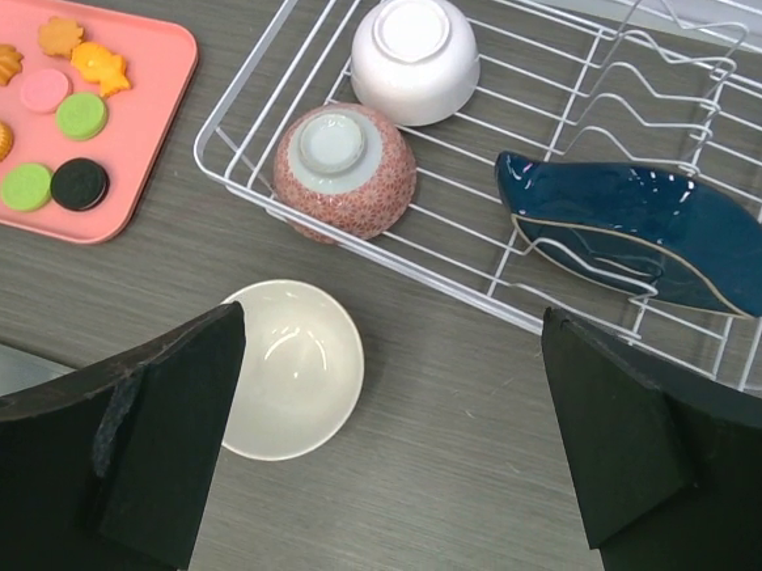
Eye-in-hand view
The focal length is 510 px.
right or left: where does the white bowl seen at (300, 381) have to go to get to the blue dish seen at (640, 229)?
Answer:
right
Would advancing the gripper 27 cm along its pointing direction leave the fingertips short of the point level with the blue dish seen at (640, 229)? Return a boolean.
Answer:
False
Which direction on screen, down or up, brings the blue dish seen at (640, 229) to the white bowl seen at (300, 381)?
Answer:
down
